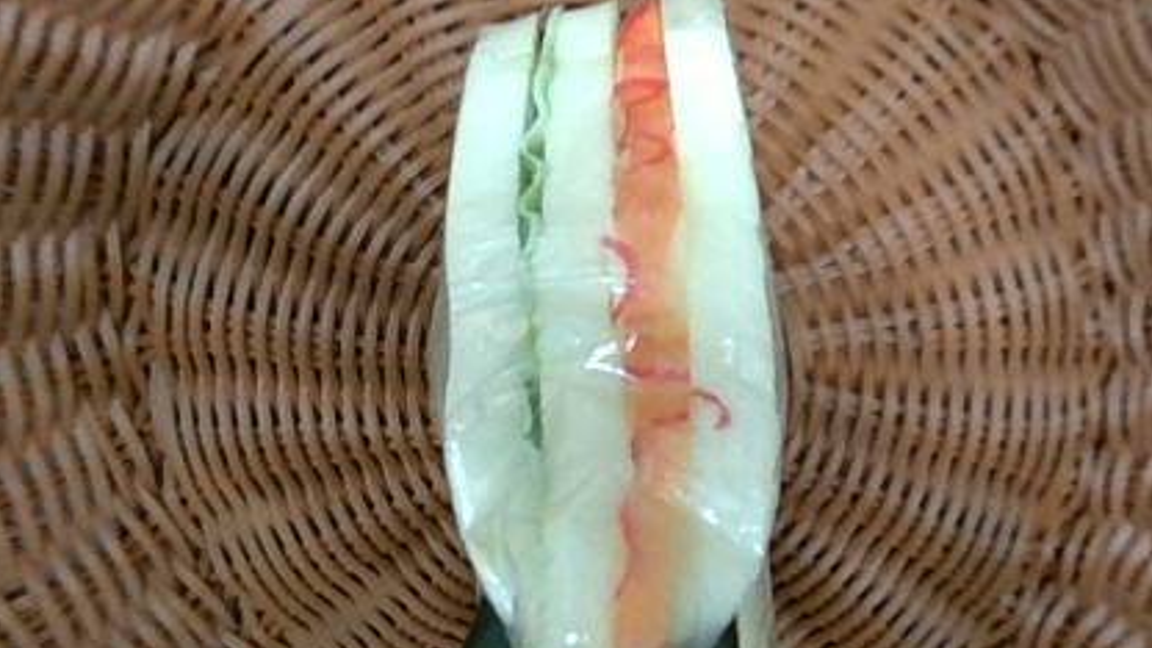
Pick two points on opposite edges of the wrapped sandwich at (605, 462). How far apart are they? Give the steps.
Physical span: about 4.6 cm
Edges: (444, 462), (779, 462)
Span in the image = 779 - 444 = 335 px
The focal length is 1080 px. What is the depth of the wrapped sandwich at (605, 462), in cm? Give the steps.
Distance from the camera = focal length * physical span / span in the image = 1080 * 4.6 / 335 = 14.8 cm
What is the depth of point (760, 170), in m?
0.23
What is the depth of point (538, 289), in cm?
15.2
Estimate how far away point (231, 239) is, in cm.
23.6
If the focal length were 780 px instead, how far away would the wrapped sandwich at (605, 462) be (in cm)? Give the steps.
Distance from the camera = focal length * physical span / span in the image = 780 * 4.6 / 335 = 10.7 cm
